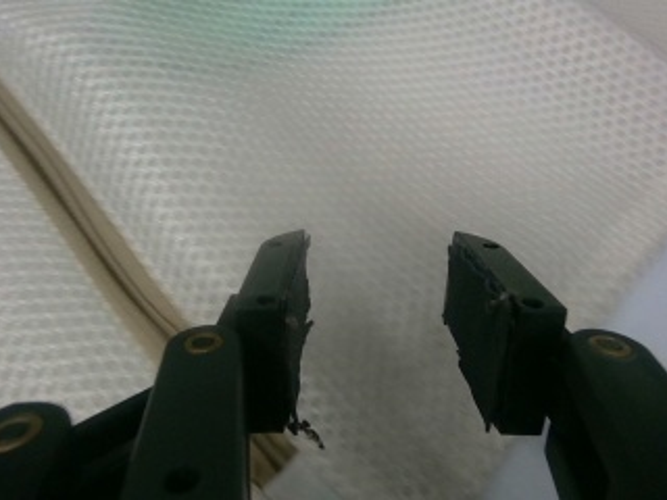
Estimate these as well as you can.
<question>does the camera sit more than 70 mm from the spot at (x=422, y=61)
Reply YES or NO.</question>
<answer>YES</answer>
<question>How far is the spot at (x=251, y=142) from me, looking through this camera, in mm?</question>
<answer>approx. 148 mm</answer>
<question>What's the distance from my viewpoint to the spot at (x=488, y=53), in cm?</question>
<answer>approx. 16.8 cm</answer>
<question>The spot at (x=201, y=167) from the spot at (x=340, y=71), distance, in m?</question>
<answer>approx. 0.065 m</answer>
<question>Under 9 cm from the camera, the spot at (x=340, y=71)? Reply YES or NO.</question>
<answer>NO</answer>
